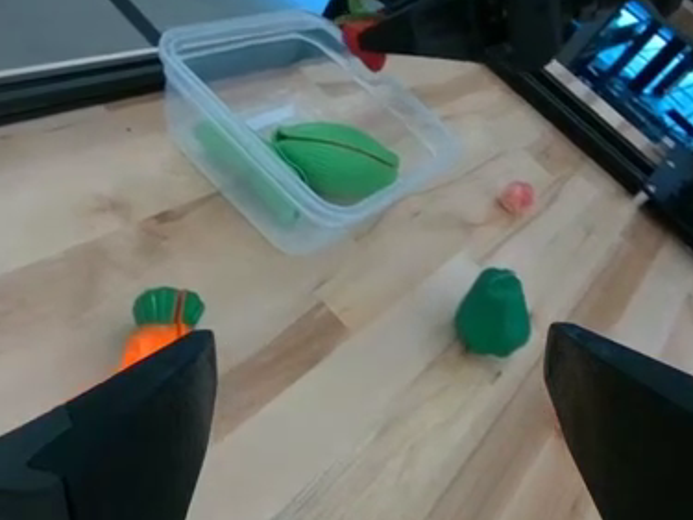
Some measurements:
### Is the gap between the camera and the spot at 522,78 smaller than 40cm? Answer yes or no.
no

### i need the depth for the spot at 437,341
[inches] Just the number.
16.0

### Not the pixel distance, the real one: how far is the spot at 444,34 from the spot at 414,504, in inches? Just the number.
10.8

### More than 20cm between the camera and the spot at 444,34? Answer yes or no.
yes

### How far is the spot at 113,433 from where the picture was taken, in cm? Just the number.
6.7

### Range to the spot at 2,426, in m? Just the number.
0.250

